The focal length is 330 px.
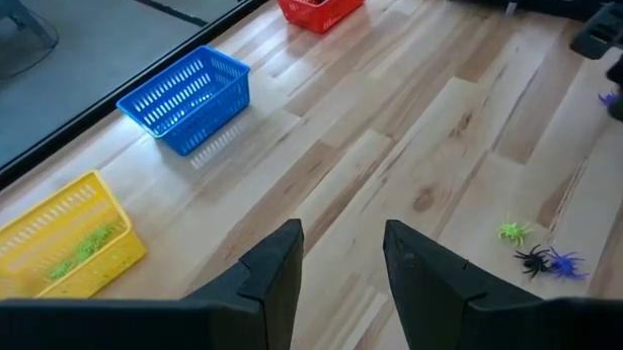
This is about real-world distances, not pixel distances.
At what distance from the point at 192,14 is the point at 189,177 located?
2614mm

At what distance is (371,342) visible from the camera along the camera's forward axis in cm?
27.6

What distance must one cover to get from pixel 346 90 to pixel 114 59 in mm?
2473

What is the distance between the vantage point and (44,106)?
2124 millimetres

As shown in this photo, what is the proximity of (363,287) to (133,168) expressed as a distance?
34.0 cm

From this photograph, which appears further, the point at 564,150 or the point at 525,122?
the point at 525,122

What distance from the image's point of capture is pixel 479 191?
34.4cm

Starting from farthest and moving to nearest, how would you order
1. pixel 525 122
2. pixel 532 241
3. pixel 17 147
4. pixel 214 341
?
1. pixel 17 147
2. pixel 525 122
3. pixel 532 241
4. pixel 214 341

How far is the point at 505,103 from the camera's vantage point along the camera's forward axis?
0.411 meters

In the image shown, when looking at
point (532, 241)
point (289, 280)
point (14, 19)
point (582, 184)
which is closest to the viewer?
point (289, 280)

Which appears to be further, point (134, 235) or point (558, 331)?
point (134, 235)

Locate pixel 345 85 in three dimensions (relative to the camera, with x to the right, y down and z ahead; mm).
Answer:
(50, -130, 478)

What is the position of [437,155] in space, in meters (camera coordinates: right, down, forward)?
(0.147, -0.023, 0.380)

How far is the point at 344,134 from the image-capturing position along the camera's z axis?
1.384ft

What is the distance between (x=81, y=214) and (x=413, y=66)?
18.66 inches

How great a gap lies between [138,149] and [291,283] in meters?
0.456

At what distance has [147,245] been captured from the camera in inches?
14.51

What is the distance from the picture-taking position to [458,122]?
15.91 inches

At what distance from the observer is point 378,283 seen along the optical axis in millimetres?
305

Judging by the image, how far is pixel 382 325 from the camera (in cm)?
28.3

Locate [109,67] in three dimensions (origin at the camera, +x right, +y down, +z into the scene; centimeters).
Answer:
(-139.8, -74.9, 229.3)

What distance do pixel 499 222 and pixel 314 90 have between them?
29.7 centimetres

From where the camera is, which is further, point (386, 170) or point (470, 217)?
point (386, 170)
